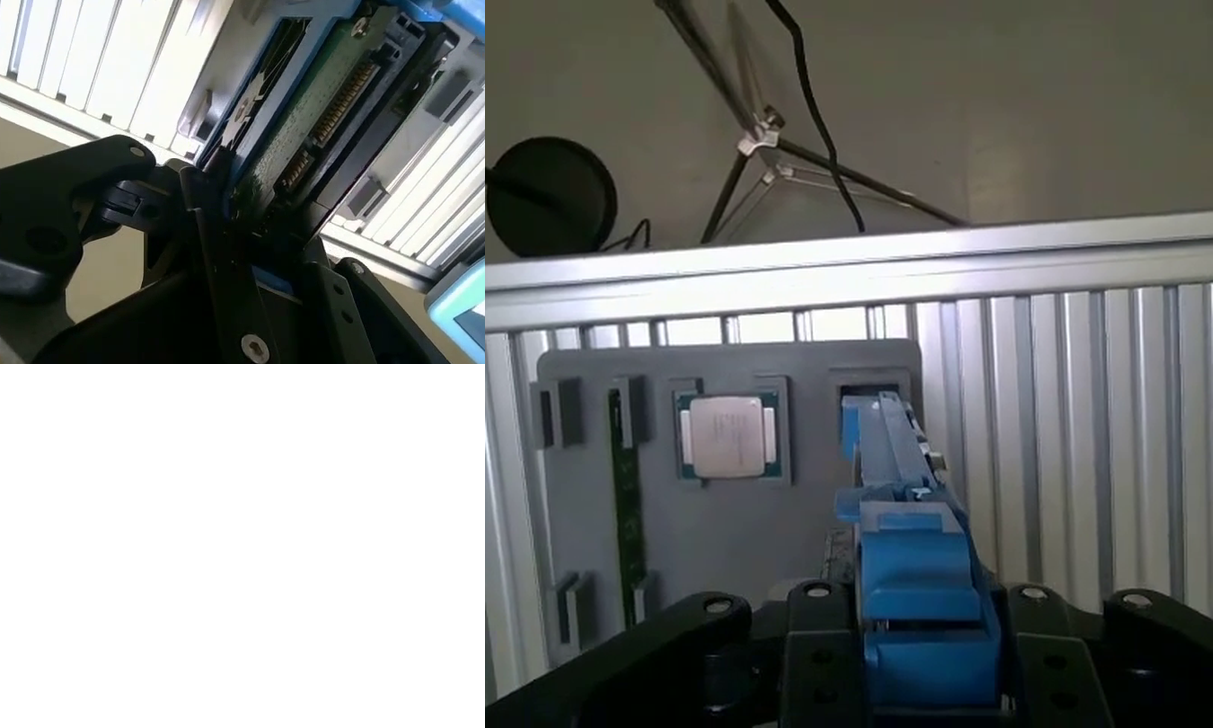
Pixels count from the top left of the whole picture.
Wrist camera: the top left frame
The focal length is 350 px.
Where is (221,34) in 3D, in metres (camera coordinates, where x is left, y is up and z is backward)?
(0.017, 0.116, -0.284)

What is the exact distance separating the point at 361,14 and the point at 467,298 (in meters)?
0.395

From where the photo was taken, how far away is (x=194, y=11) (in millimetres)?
277

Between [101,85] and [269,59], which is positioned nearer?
[269,59]

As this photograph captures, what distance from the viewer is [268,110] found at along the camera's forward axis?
127mm

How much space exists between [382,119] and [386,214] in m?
0.308

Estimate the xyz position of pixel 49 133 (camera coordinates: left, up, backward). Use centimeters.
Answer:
(17.3, 4.3, -31.2)

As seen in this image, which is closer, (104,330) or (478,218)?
(104,330)

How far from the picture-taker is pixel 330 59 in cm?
10.5

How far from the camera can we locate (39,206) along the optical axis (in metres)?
0.070

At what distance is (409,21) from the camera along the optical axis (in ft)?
0.291

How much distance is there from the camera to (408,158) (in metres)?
0.341

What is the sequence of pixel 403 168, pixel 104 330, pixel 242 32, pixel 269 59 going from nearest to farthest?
pixel 104 330, pixel 269 59, pixel 242 32, pixel 403 168

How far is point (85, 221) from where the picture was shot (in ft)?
0.295

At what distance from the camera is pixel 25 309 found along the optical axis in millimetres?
59

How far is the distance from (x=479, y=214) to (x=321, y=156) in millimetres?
369

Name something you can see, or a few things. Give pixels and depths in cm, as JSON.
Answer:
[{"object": "green circuit board", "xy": [302, 131], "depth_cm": 10.4}]
